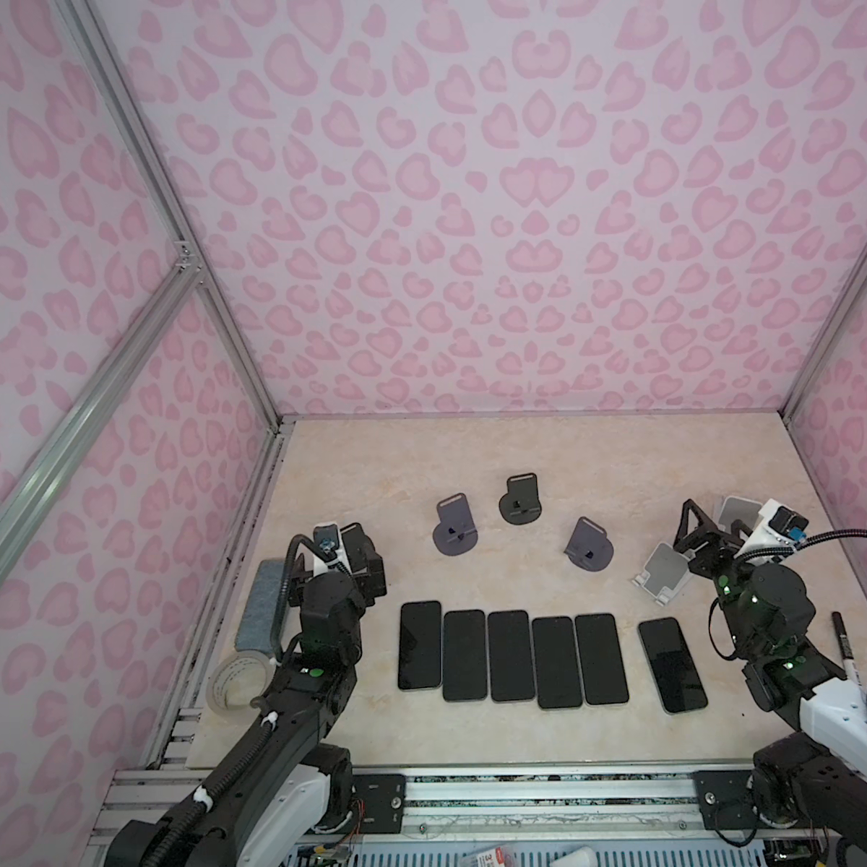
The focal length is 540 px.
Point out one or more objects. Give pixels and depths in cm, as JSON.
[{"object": "centre round black stand", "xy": [520, 504], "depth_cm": 102.3}, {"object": "back left round stand", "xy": [456, 533], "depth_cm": 97.6}]
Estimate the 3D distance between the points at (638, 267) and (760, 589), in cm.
64.2
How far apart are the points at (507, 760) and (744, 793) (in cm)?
33.3
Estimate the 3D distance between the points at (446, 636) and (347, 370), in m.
0.605
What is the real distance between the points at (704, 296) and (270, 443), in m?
0.976
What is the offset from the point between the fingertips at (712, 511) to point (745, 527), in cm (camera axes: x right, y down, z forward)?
4.8, 2.3, -0.4
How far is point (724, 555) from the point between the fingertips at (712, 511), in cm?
10.6
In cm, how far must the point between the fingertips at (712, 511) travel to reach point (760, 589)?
21.1
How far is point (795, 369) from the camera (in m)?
1.189
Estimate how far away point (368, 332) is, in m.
1.095
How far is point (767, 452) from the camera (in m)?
1.178
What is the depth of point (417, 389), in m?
1.202
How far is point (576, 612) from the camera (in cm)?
93.3
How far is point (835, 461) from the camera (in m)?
1.120
